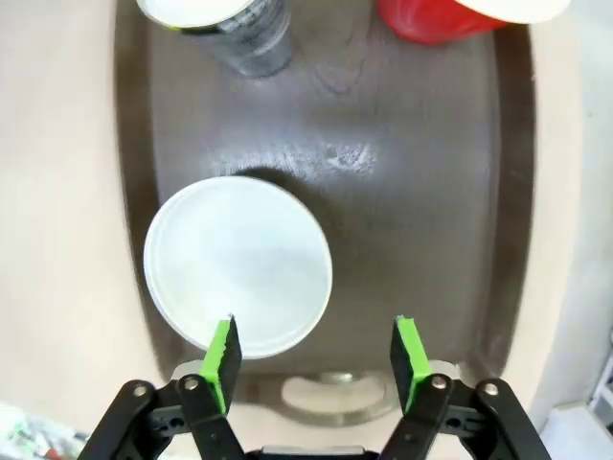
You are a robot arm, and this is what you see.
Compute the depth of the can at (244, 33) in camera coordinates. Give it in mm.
120mm
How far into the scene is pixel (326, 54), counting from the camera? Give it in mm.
204mm
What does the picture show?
A gripper with green-tipped fingers is over a dark metal tray that holds a round white object and two cup-like containers.
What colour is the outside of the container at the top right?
Red.
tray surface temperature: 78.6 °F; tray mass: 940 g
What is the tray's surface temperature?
78.6 °F
